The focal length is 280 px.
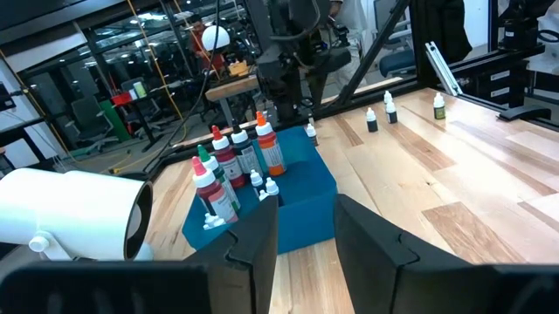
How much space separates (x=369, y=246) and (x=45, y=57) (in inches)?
189.06

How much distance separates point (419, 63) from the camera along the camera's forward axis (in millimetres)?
713

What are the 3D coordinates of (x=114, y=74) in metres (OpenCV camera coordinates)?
(-2.197, -1.119, 3.690)

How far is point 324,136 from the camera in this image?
0.634 metres

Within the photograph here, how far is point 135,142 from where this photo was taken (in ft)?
12.203

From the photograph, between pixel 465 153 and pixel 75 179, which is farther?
pixel 465 153

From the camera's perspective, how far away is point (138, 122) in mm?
3732

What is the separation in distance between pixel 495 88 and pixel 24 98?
454.3cm

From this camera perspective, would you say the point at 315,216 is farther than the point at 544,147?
No

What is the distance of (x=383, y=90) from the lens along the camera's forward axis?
75.7 centimetres

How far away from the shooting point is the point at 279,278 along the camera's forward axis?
1.024 feet

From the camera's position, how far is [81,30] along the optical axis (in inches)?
138.14

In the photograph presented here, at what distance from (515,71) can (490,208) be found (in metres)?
0.611

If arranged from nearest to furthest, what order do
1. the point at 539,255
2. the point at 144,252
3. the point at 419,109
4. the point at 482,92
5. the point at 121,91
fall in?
the point at 539,255
the point at 144,252
the point at 419,109
the point at 482,92
the point at 121,91

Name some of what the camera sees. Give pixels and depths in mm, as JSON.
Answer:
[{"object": "tray", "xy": [288, 193], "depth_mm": 464}]

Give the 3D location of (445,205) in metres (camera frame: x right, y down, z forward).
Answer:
(0.195, 0.055, 0.335)

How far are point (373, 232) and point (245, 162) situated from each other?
0.438 metres

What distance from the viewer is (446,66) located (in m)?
0.648
